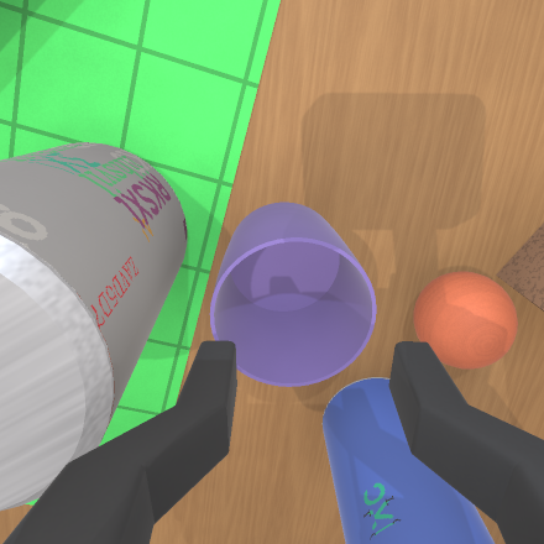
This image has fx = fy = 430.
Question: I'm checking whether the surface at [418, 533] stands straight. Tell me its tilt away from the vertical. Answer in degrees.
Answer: 0

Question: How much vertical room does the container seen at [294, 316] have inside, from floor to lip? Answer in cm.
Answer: 5.1

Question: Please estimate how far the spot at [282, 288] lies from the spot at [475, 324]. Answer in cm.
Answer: 8.2

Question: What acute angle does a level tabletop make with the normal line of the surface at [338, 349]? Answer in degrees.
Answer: 1

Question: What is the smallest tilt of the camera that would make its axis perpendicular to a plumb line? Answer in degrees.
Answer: 67

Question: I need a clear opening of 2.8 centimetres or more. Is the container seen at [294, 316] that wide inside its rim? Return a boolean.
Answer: true

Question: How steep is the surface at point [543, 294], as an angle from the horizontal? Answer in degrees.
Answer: 90

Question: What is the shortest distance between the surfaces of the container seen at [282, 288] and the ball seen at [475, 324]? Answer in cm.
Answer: 3.4

